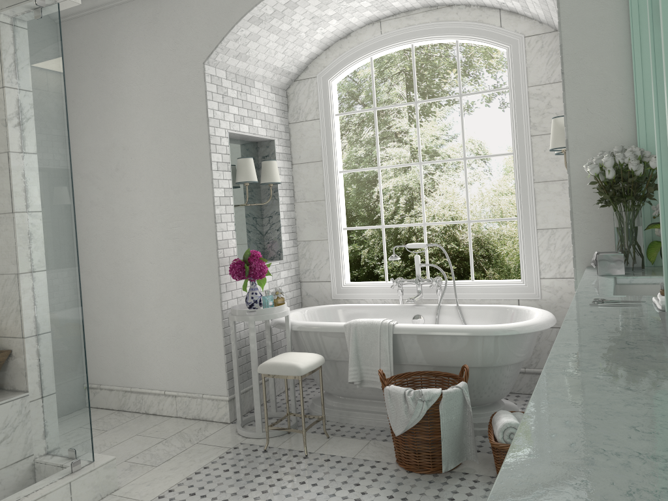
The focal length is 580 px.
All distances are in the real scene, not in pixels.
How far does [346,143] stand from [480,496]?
8.32m

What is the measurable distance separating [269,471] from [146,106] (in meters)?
2.91

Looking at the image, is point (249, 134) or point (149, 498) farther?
point (249, 134)

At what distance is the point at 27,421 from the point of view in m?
3.01

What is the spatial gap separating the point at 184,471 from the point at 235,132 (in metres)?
2.53

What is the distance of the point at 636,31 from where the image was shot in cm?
305

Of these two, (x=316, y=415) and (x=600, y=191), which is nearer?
(x=600, y=191)

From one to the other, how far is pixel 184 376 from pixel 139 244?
3.70 feet

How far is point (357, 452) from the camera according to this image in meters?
3.71

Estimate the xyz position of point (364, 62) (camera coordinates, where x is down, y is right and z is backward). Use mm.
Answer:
(-1463, 272, -5181)

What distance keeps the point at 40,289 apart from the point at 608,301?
9.10ft

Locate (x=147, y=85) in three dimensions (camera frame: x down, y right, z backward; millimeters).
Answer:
(-1123, -1495, -4624)

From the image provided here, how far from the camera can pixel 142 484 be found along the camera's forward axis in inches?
136

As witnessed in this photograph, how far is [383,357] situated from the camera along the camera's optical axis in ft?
12.7

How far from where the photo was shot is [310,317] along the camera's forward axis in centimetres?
490

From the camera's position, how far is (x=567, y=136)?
328 centimetres

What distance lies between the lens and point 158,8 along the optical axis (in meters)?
4.54

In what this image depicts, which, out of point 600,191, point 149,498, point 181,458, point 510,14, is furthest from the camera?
point 510,14

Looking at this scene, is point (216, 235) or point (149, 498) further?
point (216, 235)

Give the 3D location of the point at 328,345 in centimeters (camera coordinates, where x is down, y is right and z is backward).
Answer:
(87, -4, -421)

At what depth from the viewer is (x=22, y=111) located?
3.08 meters

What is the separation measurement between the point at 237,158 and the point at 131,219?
101cm

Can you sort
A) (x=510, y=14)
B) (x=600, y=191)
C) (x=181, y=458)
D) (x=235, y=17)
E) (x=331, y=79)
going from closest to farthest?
(x=600, y=191) < (x=181, y=458) < (x=235, y=17) < (x=510, y=14) < (x=331, y=79)
